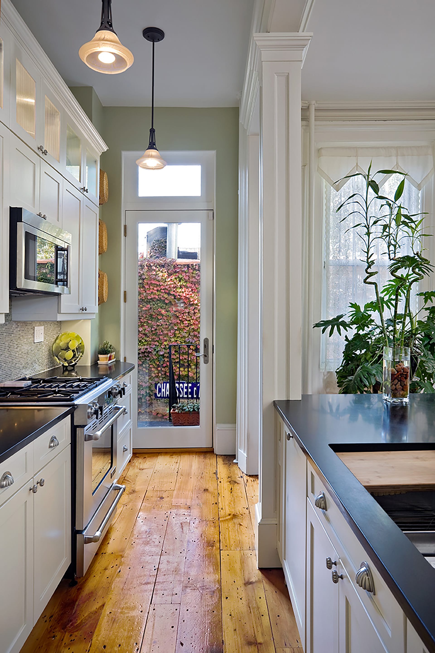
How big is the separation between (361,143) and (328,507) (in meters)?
3.27

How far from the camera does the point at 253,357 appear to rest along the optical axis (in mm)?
3289

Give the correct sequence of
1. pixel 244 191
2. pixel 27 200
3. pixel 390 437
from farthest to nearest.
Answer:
pixel 244 191
pixel 27 200
pixel 390 437

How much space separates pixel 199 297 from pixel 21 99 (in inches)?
85.1

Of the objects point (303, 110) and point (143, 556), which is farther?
point (303, 110)

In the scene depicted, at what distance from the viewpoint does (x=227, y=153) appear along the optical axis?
378 centimetres

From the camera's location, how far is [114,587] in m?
1.96

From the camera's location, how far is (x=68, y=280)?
8.74 feet

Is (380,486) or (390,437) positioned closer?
(380,486)

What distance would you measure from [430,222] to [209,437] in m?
2.66

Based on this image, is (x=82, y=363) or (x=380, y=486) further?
(x=82, y=363)

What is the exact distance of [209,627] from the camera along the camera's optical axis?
5.60 feet

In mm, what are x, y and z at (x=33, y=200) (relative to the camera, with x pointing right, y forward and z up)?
(-942, 2170, 645)

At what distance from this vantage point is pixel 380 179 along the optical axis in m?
3.54

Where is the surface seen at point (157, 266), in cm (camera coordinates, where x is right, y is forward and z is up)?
(-54, 385, 54)

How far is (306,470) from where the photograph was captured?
142cm

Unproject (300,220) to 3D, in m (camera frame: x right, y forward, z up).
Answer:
(0.41, 2.10, 0.52)

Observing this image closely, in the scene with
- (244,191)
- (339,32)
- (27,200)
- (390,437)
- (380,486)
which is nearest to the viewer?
(380,486)

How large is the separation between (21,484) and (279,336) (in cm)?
129

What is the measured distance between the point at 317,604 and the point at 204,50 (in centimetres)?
327

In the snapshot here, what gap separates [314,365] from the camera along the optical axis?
3531 mm

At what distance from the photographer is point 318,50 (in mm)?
2869

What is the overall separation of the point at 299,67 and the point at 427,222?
1971 mm
